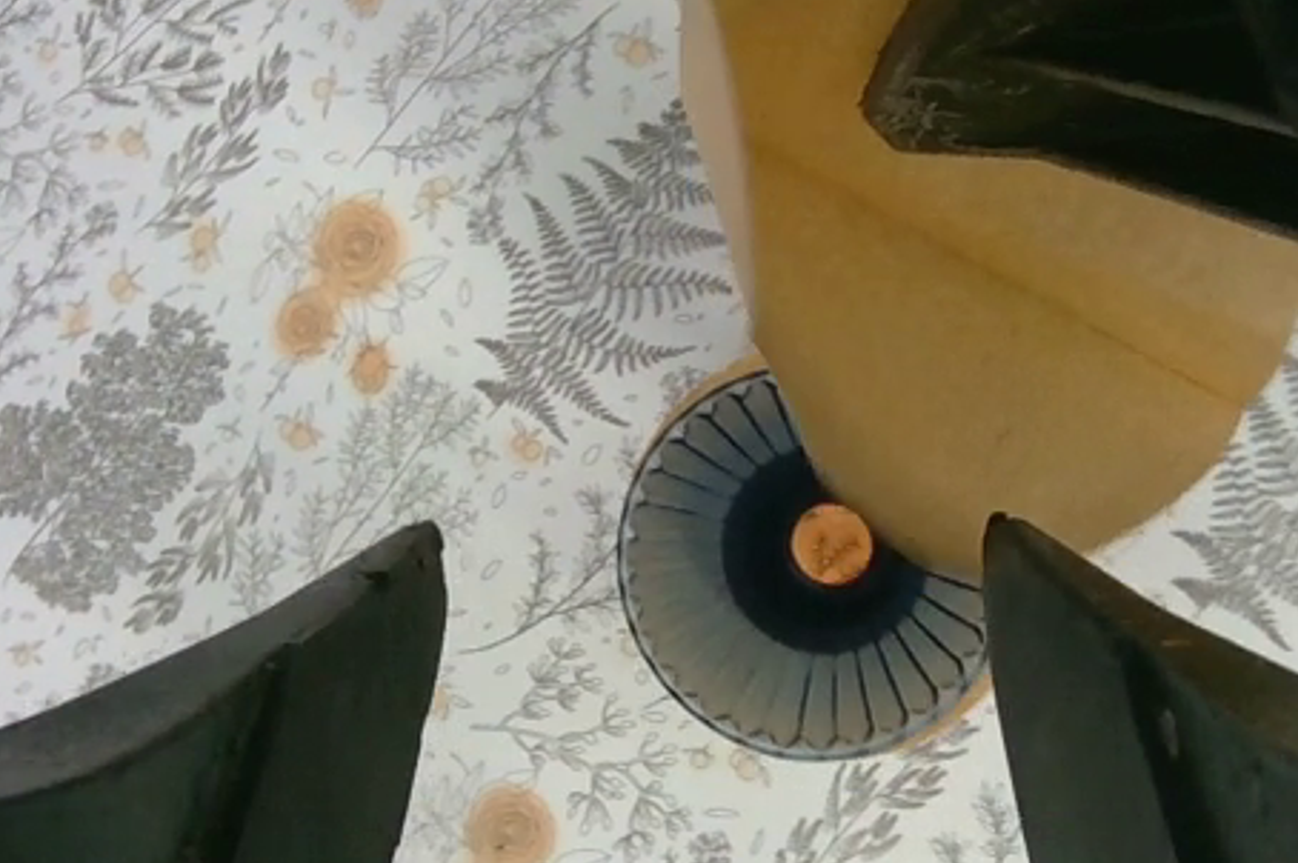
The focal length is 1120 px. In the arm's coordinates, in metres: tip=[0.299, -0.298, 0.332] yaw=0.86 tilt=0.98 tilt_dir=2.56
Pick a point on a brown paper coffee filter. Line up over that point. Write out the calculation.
Brown paper coffee filter: pixel (1036, 341)
Going straight down, the gripper lands at: (840, 532)
Error right in the image: about 0.046 m
Error up in the image: about 0.031 m
Image right, in the arm's axes = (cos(yaw), sin(yaw)) = (cos(0.86), sin(0.86)) = (0.652, 0.758)
Image up, in the arm's axes = (-sin(yaw), cos(yaw)) = (-0.758, 0.652)
Move = error right * image right + error up * image up = 0.046 * (0.652, 0.758) + 0.031 * (-0.758, 0.652) = (0.006, 0.055) m
New position = tip + move = (0.299, -0.298) + (0.006, 0.055) = (0.305, -0.243) m
Distance to move = sqrt(0.006^2 + 0.055^2) = 0.055 m
Lined up before moving (within 0.02 m)? 0.055 >= 0.02, so no
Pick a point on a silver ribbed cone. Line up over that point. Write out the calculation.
Silver ribbed cone: pixel (781, 621)
Going straight down, the gripper lands at: (840, 532)
Error right in the image: about -0.016 m
Error up in the image: about -0.026 m
Image right, in the arm's axes = (cos(yaw), sin(yaw)) = (cos(0.86), sin(0.86)) = (0.652, 0.758)
Image up, in the arm's axes = (-sin(yaw), cos(yaw)) = (-0.758, 0.652)
Move = error right * image right + error up * image up = -0.016 * (0.652, 0.758) + (-0.026) * (-0.758, 0.652) = (0.009, -0.029) m
New position = tip + move = (0.299, -0.298) + (0.009, -0.029) = (0.308, -0.327) m
Distance to move = sqrt(0.009^2 + (-0.029)^2) = 0.030 m
Lined up before moving (within 0.02 m)? 0.030 >= 0.02, so no
